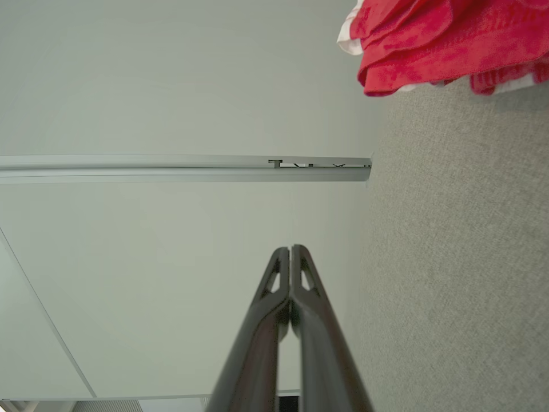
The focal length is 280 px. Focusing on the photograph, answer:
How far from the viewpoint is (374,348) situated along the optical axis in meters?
0.339

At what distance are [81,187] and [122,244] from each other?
0.184 meters

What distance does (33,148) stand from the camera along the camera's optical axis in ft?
2.385

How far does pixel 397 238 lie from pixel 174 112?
594 millimetres

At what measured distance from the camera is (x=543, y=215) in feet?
0.420

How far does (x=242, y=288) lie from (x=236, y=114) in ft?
1.674

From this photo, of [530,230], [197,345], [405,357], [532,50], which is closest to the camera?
[532,50]

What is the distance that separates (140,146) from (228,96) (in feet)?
0.822

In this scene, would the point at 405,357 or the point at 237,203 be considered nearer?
the point at 405,357

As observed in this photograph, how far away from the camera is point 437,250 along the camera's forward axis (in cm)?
21.4

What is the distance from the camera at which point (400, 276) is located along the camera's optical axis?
28.1 cm

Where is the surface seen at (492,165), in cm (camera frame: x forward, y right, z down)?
(16.5, 13.0, -2.5)

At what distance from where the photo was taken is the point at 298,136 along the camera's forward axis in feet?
2.328

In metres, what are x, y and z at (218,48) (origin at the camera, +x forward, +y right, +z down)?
(0.644, -0.122, -0.340)

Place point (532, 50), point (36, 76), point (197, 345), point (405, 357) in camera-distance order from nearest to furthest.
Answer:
point (532, 50)
point (405, 357)
point (36, 76)
point (197, 345)

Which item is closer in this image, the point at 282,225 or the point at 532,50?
the point at 532,50

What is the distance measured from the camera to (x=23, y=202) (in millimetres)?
775

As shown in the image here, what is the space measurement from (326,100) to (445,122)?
496mm

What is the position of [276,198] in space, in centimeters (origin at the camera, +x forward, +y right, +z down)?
(77.2, 0.5, -2.0)

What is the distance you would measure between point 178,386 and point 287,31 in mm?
1213

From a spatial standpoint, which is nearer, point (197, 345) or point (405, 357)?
point (405, 357)

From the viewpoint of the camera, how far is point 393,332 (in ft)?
0.932

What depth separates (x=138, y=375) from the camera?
1017mm
